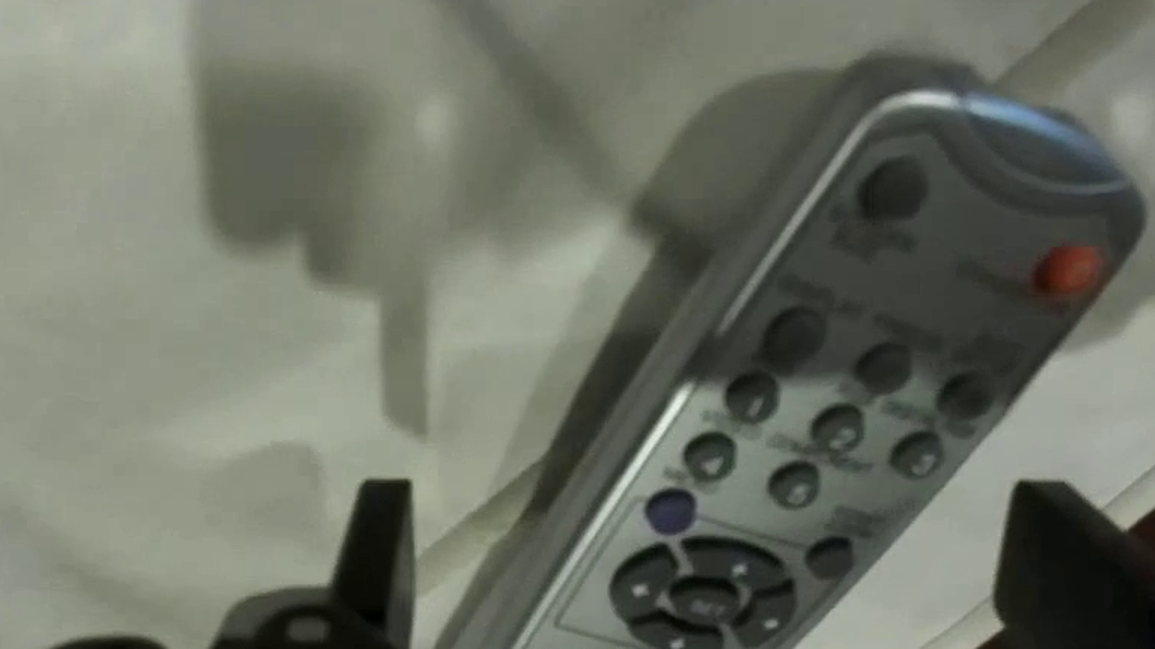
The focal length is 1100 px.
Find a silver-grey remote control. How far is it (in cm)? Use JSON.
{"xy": [779, 457], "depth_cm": 15.3}
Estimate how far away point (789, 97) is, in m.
0.157
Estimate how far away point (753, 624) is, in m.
0.168
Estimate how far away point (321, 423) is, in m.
0.187
